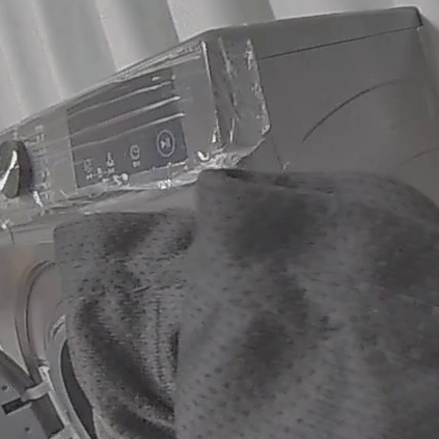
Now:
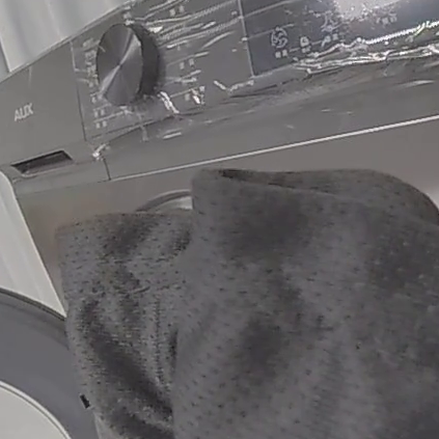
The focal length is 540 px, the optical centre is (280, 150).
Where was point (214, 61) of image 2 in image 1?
[59, 176]
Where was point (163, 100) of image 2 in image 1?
[36, 198]
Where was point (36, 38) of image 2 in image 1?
[3, 101]
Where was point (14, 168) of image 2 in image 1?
out of view
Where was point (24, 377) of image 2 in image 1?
out of view
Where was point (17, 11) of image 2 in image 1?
out of view
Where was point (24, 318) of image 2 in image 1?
out of view
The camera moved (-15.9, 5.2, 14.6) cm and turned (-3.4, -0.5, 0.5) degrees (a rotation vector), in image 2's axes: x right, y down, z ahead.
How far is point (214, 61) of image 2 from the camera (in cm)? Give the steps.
In image 1: (59, 176)
Lens distortion: too large to triangulate
Depth by eye ≈ 33.3 cm
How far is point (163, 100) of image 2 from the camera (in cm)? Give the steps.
In image 1: (36, 198)
Lens distortion: too large to triangulate
Depth by eye ≈ 36.3 cm
